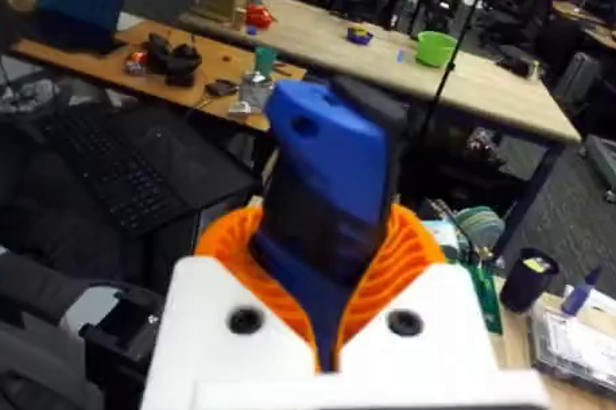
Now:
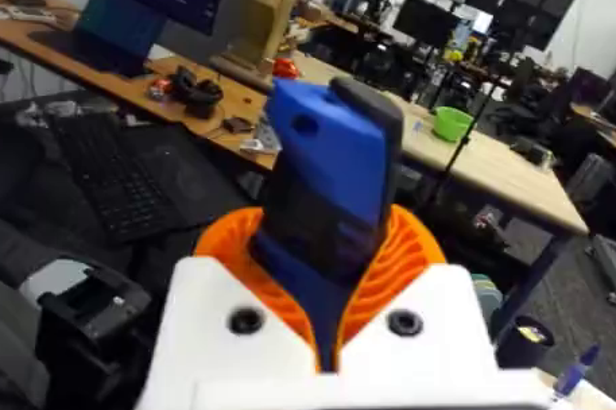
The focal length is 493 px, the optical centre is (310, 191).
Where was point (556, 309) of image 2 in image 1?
[556, 215]
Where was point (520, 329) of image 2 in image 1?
[525, 262]
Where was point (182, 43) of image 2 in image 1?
[148, 6]
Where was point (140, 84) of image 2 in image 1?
[116, 60]
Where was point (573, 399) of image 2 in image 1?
[581, 317]
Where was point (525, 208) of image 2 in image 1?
[516, 126]
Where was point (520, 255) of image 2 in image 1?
[516, 171]
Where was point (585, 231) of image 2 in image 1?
[578, 138]
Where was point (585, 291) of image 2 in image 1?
[582, 194]
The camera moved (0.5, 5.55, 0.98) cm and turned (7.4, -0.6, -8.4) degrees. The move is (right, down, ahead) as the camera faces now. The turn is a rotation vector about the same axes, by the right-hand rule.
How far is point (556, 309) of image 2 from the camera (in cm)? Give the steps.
In image 1: (556, 215)
Lens distortion: small
Corrected for the turn = (556, 215) rotated by (-7.4, 0.6, 8.4) degrees = (556, 317)
Shift in y = 317 - 309 = 8 px, too small to triangulate
Depth by eye ~ 303.7 cm
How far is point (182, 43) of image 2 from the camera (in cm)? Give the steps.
In image 1: (148, 6)
Lens distortion: small
Corrected for the turn = (148, 6) rotated by (-7.4, 0.6, 8.4) degrees = (183, 56)
Shift in y = 56 - 43 = 13 px
Pixels from centre = 56 - 191 = -135 px
Depth = (focal length * move down - pixels from centre * move ahead) / shift = (493 * 5.55 - (-135) * 0.98) / 13 = (2736.15 - (-132.3)) / 13 = 2868.45 / 13 = 220.6 cm
